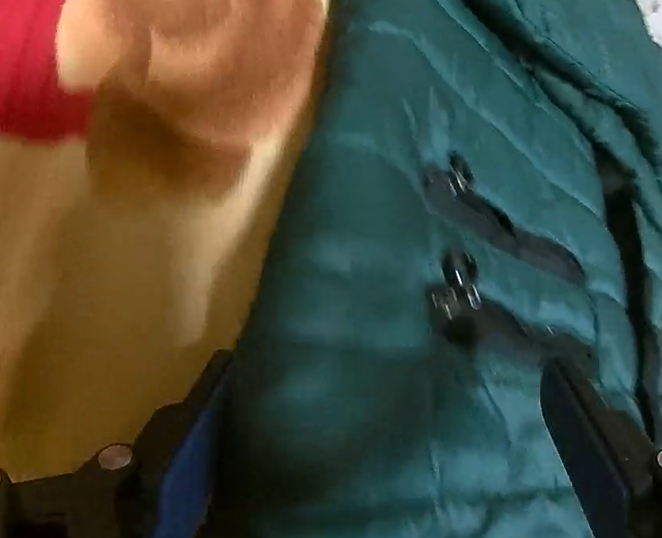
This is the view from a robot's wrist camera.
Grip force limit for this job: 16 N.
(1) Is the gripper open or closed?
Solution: The gripper is open, with its fingers wide apart.
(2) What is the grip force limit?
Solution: 16 N
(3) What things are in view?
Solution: A quilted garment, a patterned fabric and two gripper fingers are in view.
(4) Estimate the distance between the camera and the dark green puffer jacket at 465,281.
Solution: The dark green puffer jacket at 465,281 sits about 14.6 centimetres away.
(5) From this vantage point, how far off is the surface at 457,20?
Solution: It's 18.6 centimetres away.
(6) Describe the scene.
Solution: A teal-green quilted garment with black zip details fills the middle and right of the view. On the left is a yellowish fabric with brown and red areas. Dark gripper fingers reach in from the bottom corners.
